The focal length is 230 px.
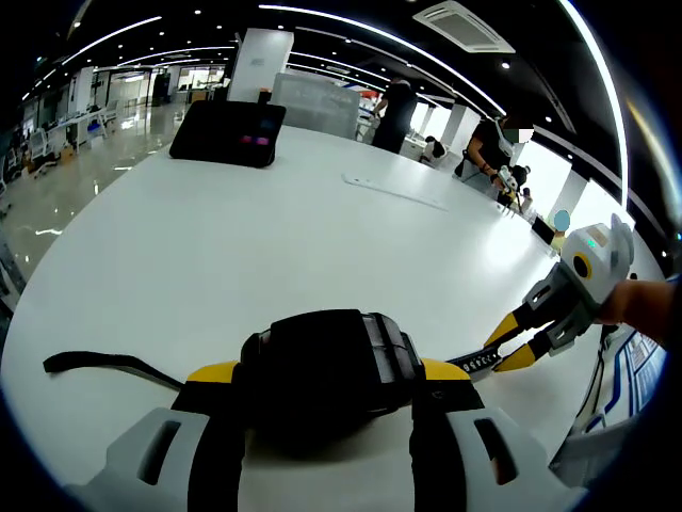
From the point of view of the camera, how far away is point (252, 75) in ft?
9.673

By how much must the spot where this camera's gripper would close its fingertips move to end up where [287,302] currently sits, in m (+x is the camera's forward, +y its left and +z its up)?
(0.073, 0.045, 0.021)

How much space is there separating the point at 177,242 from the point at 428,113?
6.787 metres

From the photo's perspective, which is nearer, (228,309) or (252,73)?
(228,309)

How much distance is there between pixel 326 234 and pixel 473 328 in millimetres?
221

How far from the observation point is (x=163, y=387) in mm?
97

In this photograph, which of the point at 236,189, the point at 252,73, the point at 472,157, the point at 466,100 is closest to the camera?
the point at 236,189

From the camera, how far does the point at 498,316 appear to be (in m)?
0.260

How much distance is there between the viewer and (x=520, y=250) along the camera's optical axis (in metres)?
0.585

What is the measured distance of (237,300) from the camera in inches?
6.83

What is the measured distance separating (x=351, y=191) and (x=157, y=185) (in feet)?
1.168

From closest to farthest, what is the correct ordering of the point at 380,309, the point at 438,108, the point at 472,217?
the point at 380,309 < the point at 472,217 < the point at 438,108

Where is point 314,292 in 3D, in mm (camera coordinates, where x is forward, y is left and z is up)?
(206, 19, -31)

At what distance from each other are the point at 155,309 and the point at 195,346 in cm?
5.0

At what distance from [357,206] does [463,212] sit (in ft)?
1.404

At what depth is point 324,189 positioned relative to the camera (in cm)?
39.4

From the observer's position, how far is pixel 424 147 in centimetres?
259.6

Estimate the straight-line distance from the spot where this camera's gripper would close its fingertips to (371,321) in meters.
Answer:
0.046

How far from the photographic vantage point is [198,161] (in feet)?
1.184

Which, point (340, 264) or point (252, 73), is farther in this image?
point (252, 73)

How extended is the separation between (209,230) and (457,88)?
6.067m

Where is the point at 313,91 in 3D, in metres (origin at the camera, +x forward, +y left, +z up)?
(0.888, 0.104, 0.829)

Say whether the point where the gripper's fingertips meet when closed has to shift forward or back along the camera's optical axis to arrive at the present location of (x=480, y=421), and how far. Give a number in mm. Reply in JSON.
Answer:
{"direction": "back", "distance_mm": 66}

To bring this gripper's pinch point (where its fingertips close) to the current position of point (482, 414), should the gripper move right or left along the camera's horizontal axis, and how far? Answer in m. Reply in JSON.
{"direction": "right", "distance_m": 0.049}

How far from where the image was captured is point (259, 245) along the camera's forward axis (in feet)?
0.763

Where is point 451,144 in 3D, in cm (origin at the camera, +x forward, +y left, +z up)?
(441.8, -281.1, 276.0)
